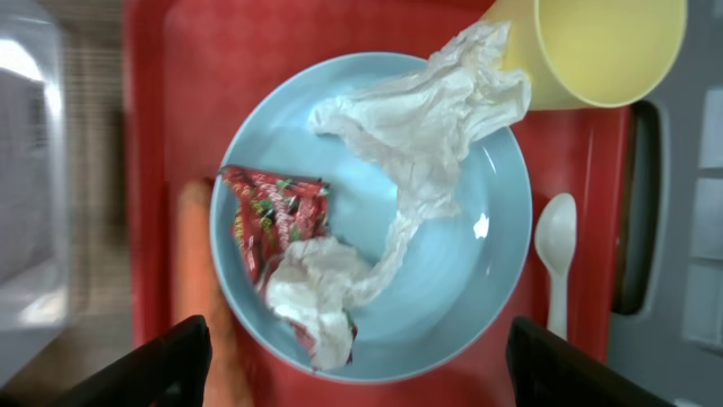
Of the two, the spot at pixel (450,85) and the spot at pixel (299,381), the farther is the spot at pixel (299,381).
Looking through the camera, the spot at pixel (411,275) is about 230 millimeters away.
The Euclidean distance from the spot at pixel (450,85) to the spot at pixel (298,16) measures 97 millimeters.
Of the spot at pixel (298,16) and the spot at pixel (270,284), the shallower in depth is the spot at pixel (270,284).
